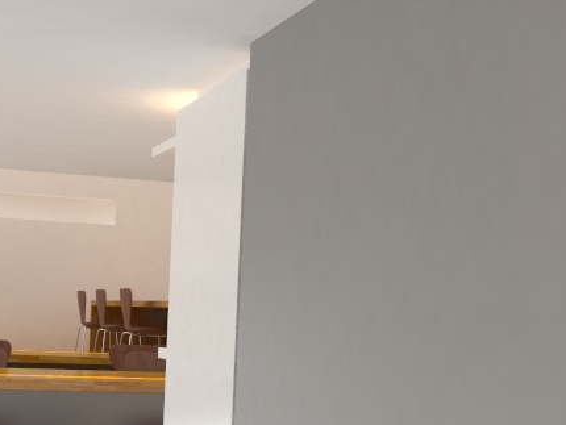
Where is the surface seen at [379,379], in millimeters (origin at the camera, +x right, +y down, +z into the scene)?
(87, 150, 1042)

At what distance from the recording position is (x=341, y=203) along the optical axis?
1.16 m

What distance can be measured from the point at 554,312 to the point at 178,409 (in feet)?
3.24

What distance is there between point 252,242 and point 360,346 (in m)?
0.35

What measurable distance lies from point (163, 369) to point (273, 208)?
4.57m

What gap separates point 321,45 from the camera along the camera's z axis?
4.07 ft

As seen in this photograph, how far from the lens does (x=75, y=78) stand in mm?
1732

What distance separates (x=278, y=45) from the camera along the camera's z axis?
4.50ft

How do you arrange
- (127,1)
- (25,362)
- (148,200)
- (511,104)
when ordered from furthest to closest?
1. (148,200)
2. (25,362)
3. (127,1)
4. (511,104)

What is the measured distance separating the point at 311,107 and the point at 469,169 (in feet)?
1.19

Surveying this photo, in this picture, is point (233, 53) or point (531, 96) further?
point (233, 53)

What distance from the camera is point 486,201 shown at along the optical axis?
0.89 metres

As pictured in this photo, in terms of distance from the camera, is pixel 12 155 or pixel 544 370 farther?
pixel 12 155

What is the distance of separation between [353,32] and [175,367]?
727 mm

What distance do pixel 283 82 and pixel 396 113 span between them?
0.32 metres

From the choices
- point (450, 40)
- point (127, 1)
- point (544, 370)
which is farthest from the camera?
point (127, 1)

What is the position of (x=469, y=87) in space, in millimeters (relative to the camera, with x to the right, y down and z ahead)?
(145, -97, 930)

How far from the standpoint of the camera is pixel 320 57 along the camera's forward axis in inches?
48.8

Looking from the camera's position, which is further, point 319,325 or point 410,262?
point 319,325

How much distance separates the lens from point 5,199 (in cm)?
1164

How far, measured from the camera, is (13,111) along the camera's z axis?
204 cm

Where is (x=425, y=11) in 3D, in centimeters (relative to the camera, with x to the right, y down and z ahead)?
(12, -17, 101)

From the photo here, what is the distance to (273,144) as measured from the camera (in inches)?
53.7
